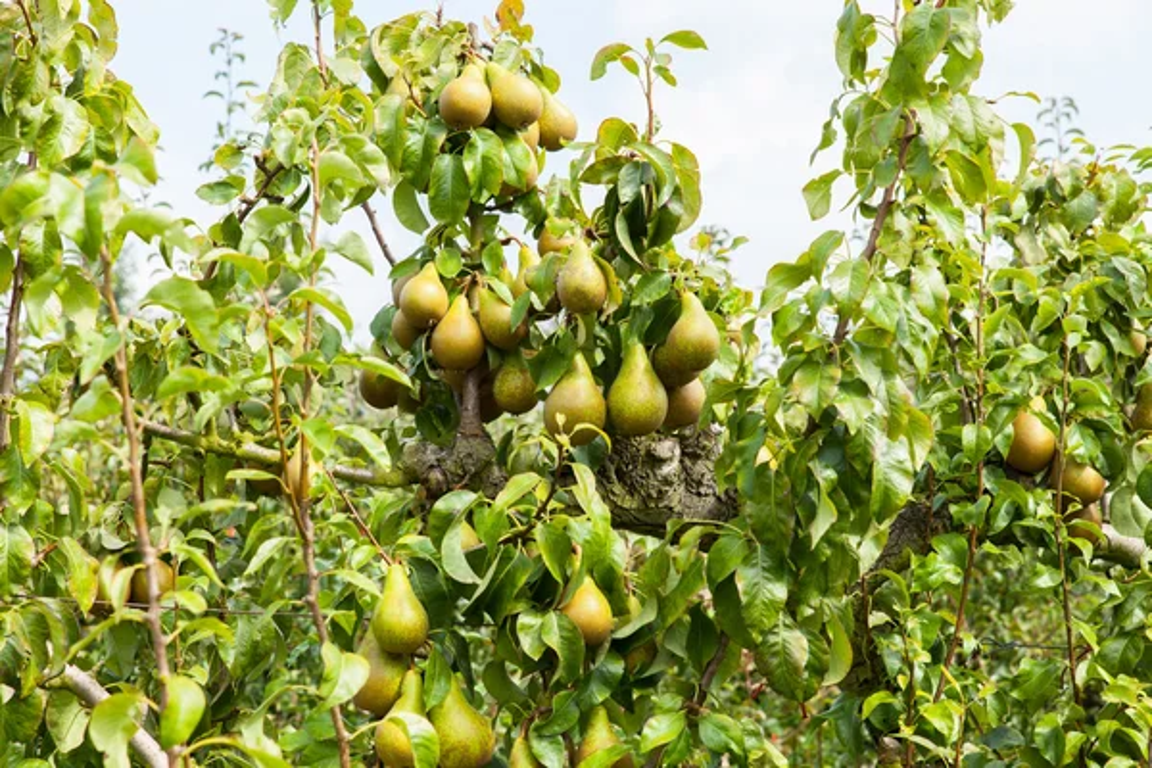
line length the pear at pixel column 575, row 404 to pixel column 494, row 584 (cm): 22
the pear at pixel column 575, row 404 distance from viewpoint (cm): 199
pixel column 828, row 429 ↔ pixel column 665, row 217 distance (cm): 31
pixel column 805, row 381 distance to camera (cm): 177
pixel column 828, row 429 depth (cm): 182
camera depth of pixel column 665, row 217 (cm): 199
